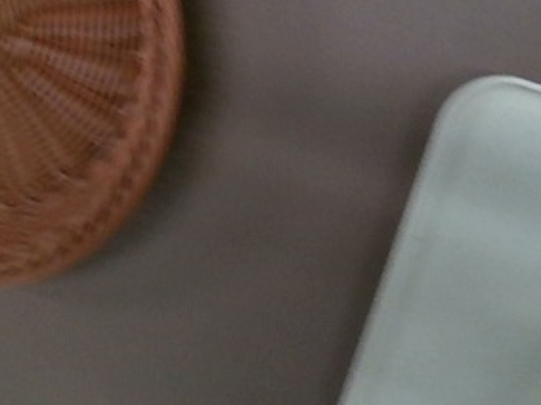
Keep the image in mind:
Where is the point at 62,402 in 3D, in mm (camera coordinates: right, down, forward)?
(-141, 136, 518)

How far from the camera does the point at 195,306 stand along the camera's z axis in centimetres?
46.9

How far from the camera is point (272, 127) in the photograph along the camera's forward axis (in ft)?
1.386

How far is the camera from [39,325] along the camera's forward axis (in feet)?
1.654

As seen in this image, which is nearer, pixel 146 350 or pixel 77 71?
pixel 77 71

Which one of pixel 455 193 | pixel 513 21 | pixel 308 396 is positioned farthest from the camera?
pixel 308 396

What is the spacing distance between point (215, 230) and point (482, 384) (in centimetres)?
18.4

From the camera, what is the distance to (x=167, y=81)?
367 millimetres

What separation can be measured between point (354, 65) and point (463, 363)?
186 mm

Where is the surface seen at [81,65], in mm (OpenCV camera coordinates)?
(-107, -78, 428)

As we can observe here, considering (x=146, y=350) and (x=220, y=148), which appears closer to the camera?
(x=220, y=148)

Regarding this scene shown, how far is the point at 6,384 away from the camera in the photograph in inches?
20.68

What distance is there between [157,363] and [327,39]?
0.775 feet

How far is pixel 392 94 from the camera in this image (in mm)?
400

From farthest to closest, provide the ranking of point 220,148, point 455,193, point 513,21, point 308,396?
point 308,396
point 220,148
point 455,193
point 513,21

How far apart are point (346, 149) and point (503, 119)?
0.087 m

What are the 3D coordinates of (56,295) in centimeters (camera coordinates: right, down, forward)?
(-13.8, 6.0, 49.3)

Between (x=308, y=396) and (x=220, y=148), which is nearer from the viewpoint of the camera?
(x=220, y=148)

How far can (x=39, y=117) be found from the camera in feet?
1.457

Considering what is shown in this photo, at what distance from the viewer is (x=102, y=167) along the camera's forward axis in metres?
0.430

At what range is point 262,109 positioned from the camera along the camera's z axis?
42.1cm

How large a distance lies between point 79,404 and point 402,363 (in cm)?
22.3

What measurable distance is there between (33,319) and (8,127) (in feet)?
0.437
